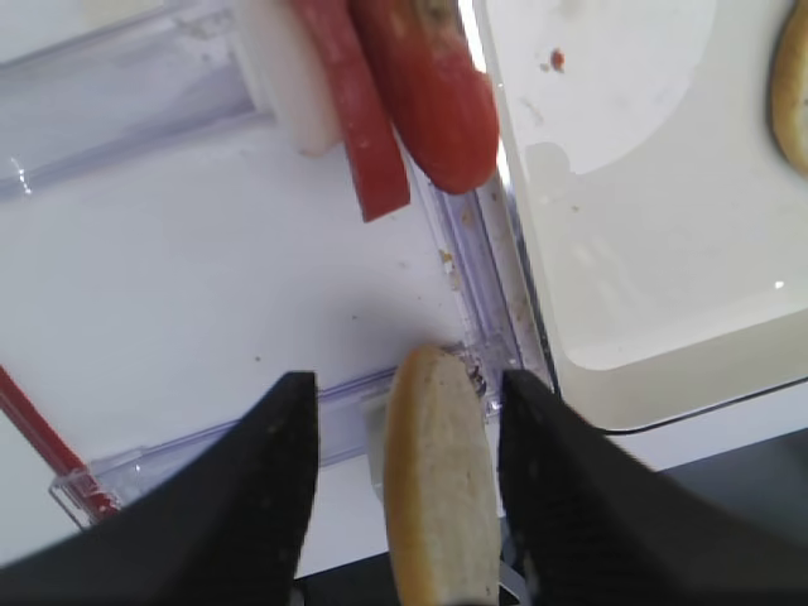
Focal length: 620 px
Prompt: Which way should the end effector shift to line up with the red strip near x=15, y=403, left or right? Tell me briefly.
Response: Left, as far as I can tell.

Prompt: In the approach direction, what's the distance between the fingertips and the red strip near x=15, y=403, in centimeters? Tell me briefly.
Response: Approximately 8.7 cm.

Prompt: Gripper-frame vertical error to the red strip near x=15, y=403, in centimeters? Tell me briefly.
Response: It's 5.3 cm down.

